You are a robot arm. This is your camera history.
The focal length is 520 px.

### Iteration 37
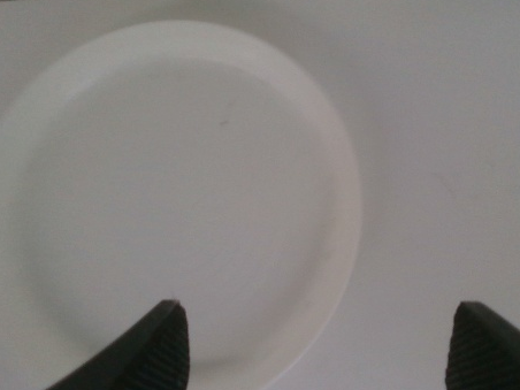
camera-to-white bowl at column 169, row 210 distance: 26 cm.

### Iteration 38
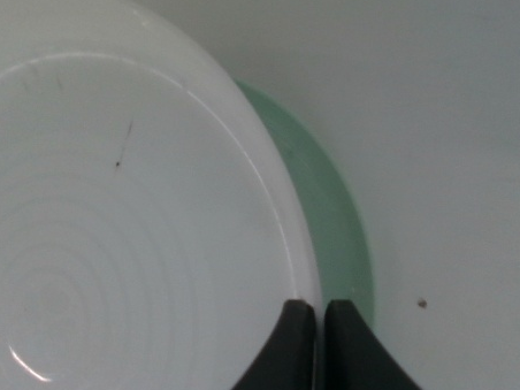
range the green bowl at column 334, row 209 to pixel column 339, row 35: 7 cm.
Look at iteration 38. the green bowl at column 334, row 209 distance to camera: 20 cm.
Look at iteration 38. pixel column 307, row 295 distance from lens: 20 cm.

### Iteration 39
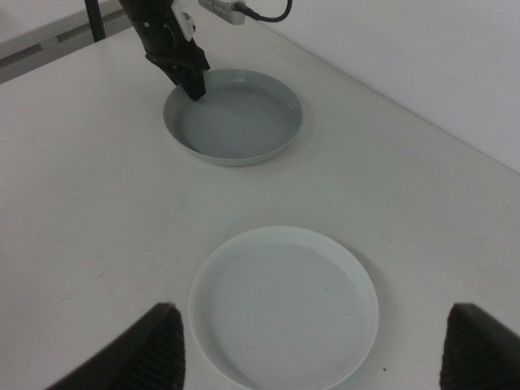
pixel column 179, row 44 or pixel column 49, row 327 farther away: Pixel column 179, row 44.
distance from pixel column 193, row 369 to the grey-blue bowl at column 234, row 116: 35 cm.
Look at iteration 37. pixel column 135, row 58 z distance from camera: 28 cm.
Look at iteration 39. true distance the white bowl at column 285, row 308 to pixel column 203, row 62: 35 cm.
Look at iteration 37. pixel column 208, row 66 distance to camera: 27 cm.
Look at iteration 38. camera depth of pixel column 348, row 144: 20 cm.
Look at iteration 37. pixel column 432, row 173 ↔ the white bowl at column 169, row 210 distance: 13 cm.
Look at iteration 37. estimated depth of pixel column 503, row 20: 26 cm.
